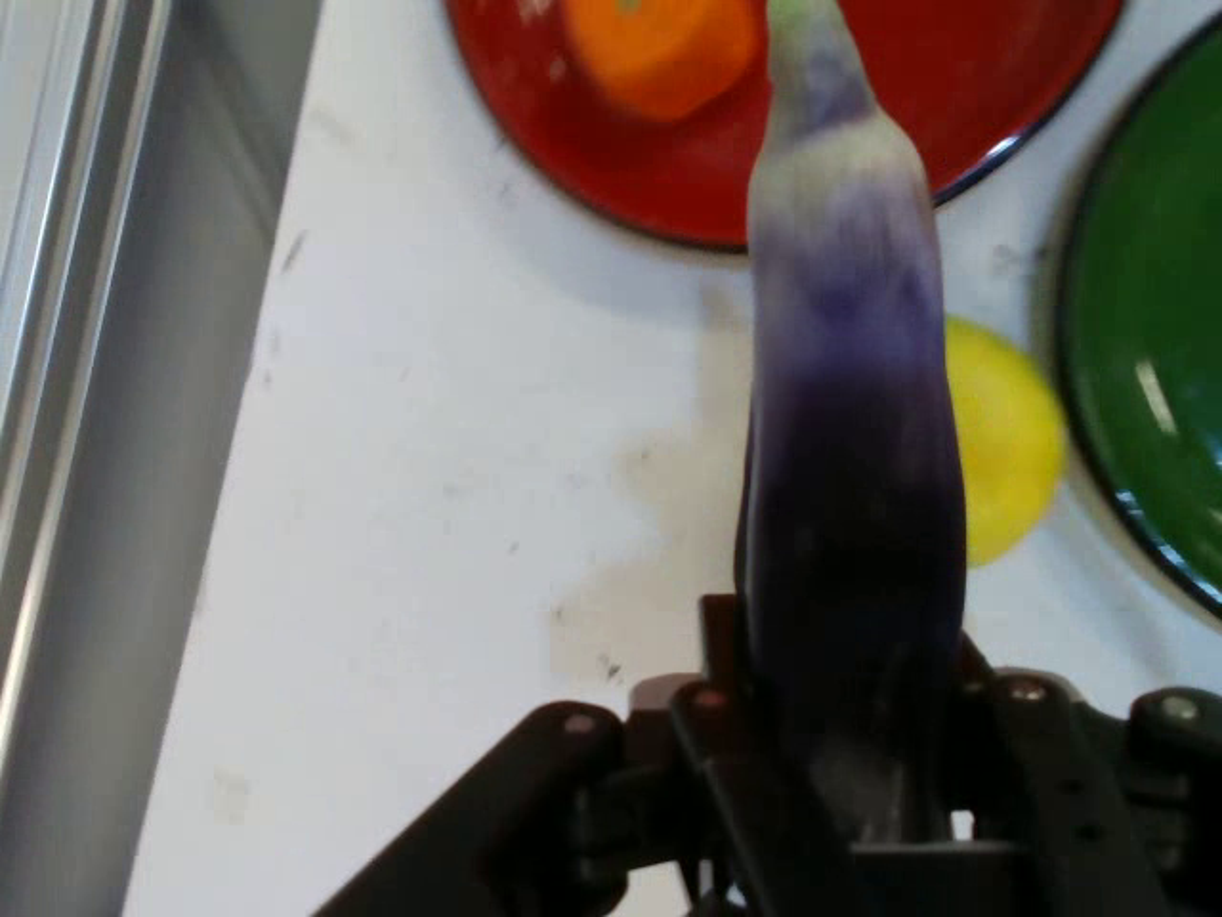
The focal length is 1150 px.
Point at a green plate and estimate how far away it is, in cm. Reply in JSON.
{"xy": [1138, 319], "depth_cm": 37.7}
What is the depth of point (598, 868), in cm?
12.9
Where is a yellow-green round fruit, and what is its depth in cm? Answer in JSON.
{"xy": [1007, 411], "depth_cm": 33.9}
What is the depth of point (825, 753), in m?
0.146
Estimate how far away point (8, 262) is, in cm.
48.9
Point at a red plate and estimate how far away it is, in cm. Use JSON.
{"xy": [969, 71], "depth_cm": 39.3}
